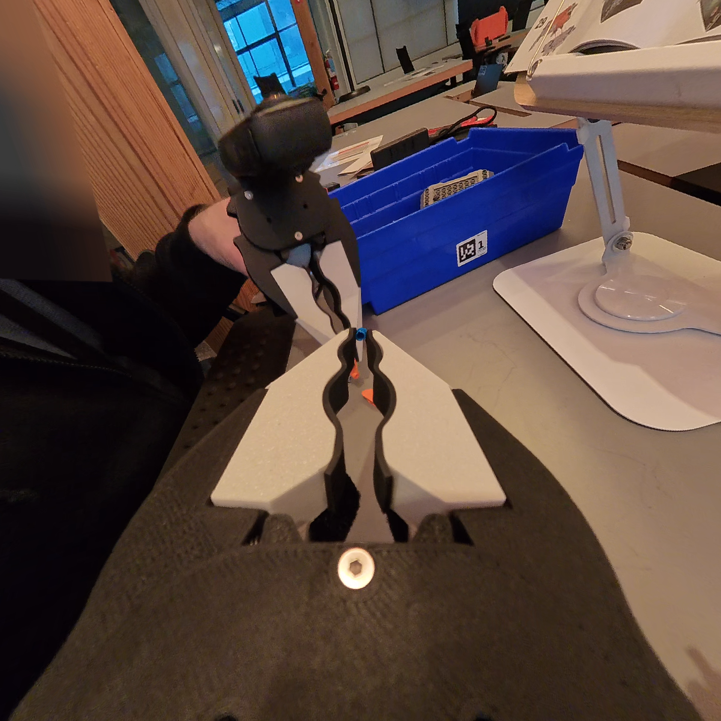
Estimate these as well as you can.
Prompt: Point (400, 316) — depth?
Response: about 36.2 centimetres

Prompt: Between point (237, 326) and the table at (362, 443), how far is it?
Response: about 26.9 centimetres

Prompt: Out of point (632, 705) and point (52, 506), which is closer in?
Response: point (632, 705)

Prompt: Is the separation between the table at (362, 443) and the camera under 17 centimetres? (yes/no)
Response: no

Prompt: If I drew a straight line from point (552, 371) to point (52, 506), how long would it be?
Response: about 37.8 centimetres

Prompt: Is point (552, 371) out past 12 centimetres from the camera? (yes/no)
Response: yes

